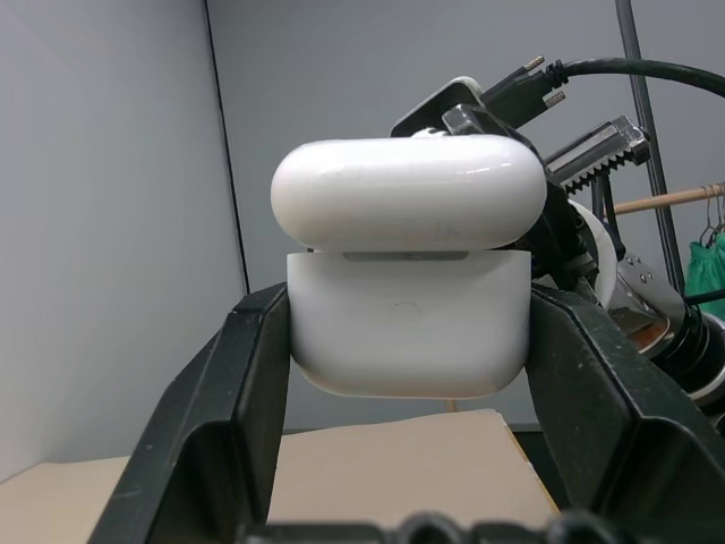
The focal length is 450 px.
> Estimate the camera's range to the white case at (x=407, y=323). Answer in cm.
Approximately 8.9 cm
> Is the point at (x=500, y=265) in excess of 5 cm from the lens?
Yes
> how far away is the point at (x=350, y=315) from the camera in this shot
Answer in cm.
Approximately 9.0 cm
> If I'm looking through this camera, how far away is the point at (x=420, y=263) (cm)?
Approximately 8.8 cm
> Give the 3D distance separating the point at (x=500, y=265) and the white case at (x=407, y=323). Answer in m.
Approximately 0.021 m
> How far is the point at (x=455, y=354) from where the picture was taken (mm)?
Approximately 87 mm
